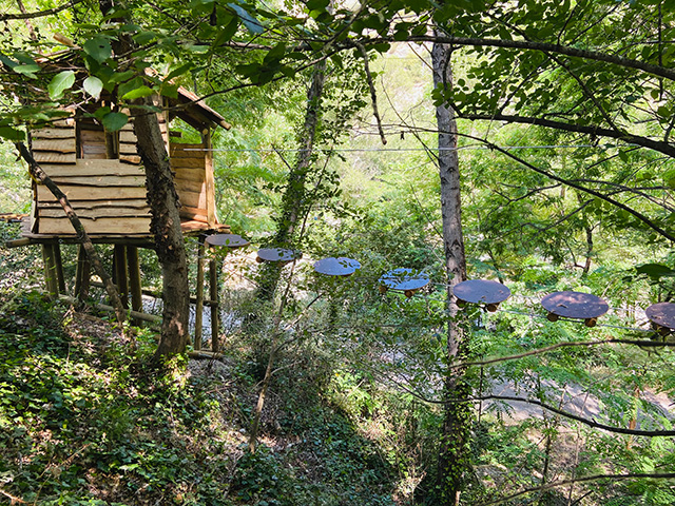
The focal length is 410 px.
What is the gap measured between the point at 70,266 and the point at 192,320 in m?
2.94

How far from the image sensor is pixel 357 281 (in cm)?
534

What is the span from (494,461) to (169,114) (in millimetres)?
7835

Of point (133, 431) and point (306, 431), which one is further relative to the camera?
point (306, 431)

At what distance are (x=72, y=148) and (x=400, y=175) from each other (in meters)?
11.0

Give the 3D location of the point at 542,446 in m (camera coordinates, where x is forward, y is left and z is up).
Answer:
(9.49, -4.76, -4.49)

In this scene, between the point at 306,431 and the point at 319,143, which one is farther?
the point at 306,431

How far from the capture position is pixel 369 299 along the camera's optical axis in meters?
9.30

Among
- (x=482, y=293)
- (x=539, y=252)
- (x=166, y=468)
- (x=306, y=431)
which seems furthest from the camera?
(x=539, y=252)

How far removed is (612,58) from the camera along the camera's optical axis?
3.76 ft

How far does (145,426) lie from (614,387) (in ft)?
23.3

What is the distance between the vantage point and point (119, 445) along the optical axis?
393cm

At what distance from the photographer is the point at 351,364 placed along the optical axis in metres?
6.57

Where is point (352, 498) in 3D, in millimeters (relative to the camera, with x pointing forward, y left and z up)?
(5820, -217, -3486)

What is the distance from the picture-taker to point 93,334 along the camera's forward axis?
18.3 feet

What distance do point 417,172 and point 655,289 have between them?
938cm

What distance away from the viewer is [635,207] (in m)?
9.40

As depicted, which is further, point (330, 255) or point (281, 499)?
point (330, 255)

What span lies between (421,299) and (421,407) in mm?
1942

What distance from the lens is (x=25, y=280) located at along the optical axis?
21.6 feet

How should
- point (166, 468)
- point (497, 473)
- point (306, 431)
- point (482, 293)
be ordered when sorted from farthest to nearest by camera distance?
point (497, 473) → point (306, 431) → point (482, 293) → point (166, 468)

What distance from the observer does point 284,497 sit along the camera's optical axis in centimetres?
466

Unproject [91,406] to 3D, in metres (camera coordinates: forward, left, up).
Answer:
(4.04, 2.43, -1.51)
